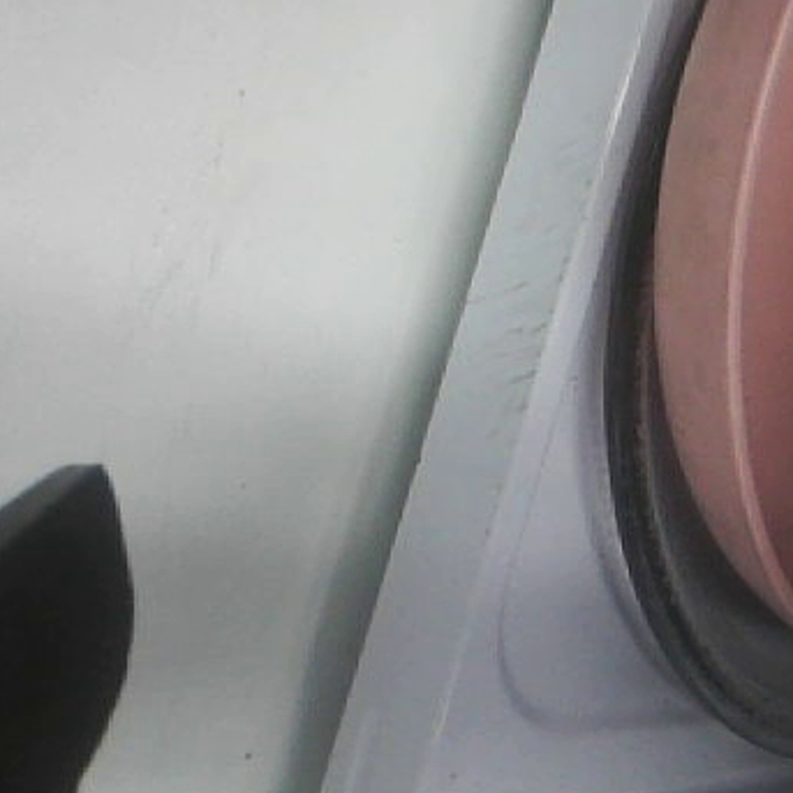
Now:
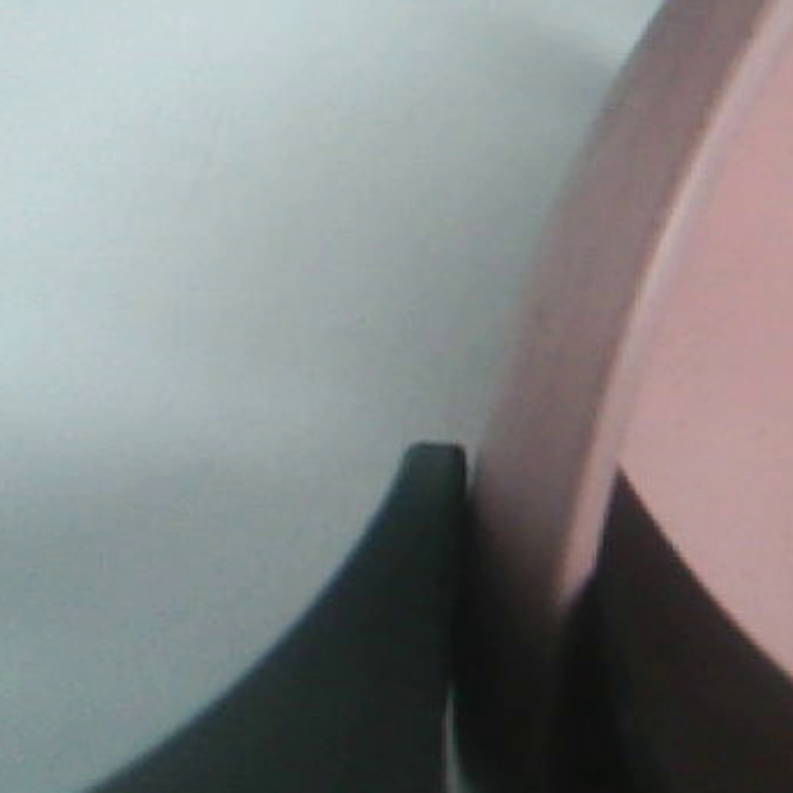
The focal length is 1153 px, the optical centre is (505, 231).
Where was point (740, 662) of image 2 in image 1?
on the gripper
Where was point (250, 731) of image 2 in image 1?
on the gripper
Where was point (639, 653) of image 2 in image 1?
on the gripper
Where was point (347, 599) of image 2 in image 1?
on the gripper
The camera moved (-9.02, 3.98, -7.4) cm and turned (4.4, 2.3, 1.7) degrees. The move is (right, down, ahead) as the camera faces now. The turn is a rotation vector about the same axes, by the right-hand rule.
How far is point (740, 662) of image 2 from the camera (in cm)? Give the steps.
Match in image 1: it moves with the camera, so can't triangulate
Depth ≈ 8.0 cm
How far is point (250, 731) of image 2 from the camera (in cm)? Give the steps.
Match in image 1: it moves with the camera, so can't triangulate
Depth ≈ 6.8 cm
